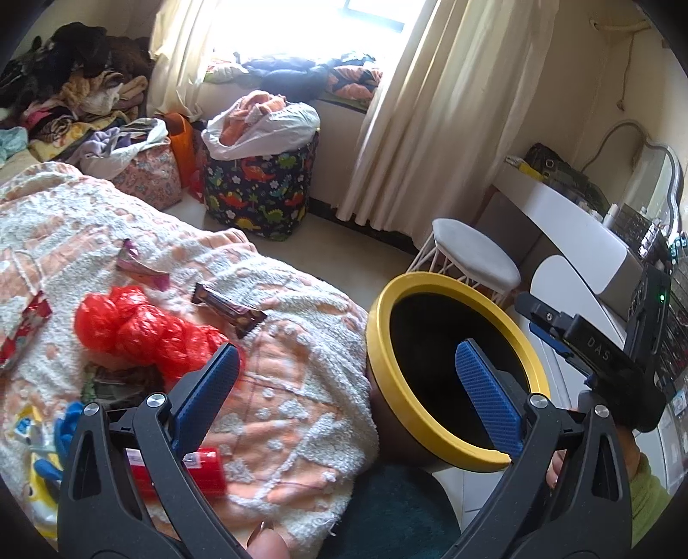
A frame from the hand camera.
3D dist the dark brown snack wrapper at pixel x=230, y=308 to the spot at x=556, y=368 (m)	0.675
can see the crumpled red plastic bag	True
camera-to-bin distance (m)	0.166
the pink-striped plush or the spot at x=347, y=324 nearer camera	No pink-striped plush visible
